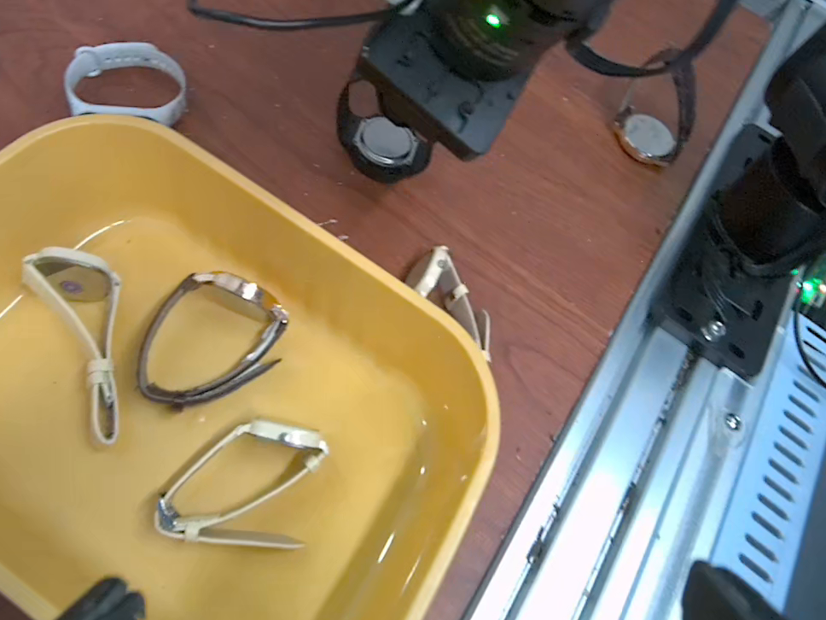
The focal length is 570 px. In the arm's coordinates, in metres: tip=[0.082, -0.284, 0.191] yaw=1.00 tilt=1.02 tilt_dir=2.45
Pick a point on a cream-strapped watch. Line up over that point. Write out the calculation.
Cream-strapped watch: pixel (286, 437)
Spot straight below the gripper: (343, 609)
Gap right in the picture ~ -0.031 m
Gap up in the picture ~ 0.062 m
Picture right, in the arm's axes = (cos(yaw), sin(yaw)) = (cos(1.00), sin(1.00)) = (0.540, 0.841)
Picture up, in the arm's axes = (-sin(yaw), cos(yaw)) = (-0.841, 0.540)
Move = gap right * picture right + gap up * picture up = -0.031 * (0.540, 0.841) + 0.062 * (-0.841, 0.540) = (-0.069, 0.007) m
Goal = tip + move = (0.082, -0.284) + (-0.069, 0.007) = (0.013, -0.277) m
Length of the move = sqrt((-0.069)**2 + 0.007**2) = 0.069 m
Lined up before the move (within 0.02 m)? 0.069 >= 0.02, so no
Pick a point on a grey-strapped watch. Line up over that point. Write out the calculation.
Grey-strapped watch: pixel (234, 288)
Spot straight below the gripper: (343, 609)
Gap right in the picture ~ -0.063 m
Gap up in the picture ~ 0.126 m
Picture right, in the arm's axes = (cos(yaw), sin(yaw)) = (cos(1.00), sin(1.00)) = (0.540, 0.841)
Picture up, in the arm's axes = (-sin(yaw), cos(yaw)) = (-0.841, 0.540)
Move = gap right * picture right + gap up * picture up = -0.063 * (0.540, 0.841) + 0.126 * (-0.841, 0.540) = (-0.140, 0.015) m
Goal = tip + move = (0.082, -0.284) + (-0.140, 0.015) = (-0.058, -0.269) m
Length of the move = sqrt((-0.140)**2 + 0.015**2) = 0.141 m
Lined up before the move (within 0.02 m)? 0.141 >= 0.02, so no
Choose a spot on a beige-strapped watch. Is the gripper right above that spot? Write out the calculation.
Beige-strapped watch: pixel (69, 278)
Spot straight below the gripper: (343, 609)
Gap right in the picture ~ -0.142 m
Gap up in the picture ~ 0.131 m
Picture right, in the arm's axes = (cos(yaw), sin(yaw)) = (cos(1.00), sin(1.00)) = (0.540, 0.841)
Picture up, in the arm's axes = (-sin(yaw), cos(yaw)) = (-0.841, 0.540)
Move = gap right * picture right + gap up * picture up = -0.142 * (0.540, 0.841) + 0.131 * (-0.841, 0.540) = (-0.187, -0.049) m
Goal = tip + move = (0.082, -0.284) + (-0.187, -0.049) = (-0.105, -0.333) m
Length of the move = sqrt((-0.187)**2 + (-0.049)**2) = 0.193 m
Lined up (within 0.02 m)? 0.193 >= 0.02, so no
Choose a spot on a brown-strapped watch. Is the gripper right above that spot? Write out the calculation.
Brown-strapped watch: pixel (646, 136)
Spot straight below the gripper: (343, 609)
Gap right in the picture ~ 0.197 m
Gap up in the picture ~ 0.275 m
Picture right, in the arm's axes = (cos(yaw), sin(yaw)) = (cos(1.00), sin(1.00)) = (0.540, 0.841)
Picture up, in the arm's axes = (-sin(yaw), cos(yaw)) = (-0.841, 0.540)
Move = gap right * picture right + gap up * picture up = 0.197 * (0.540, 0.841) + 0.275 * (-0.841, 0.540) = (-0.125, 0.314) m
Goal = tip + move = (0.082, -0.284) + (-0.125, 0.314) = (-0.043, 0.030) m
Length of the move = sqrt((-0.125)**2 + 0.314**2) = 0.338 m
Lined up (within 0.02 m)? 0.338 >= 0.02, so no
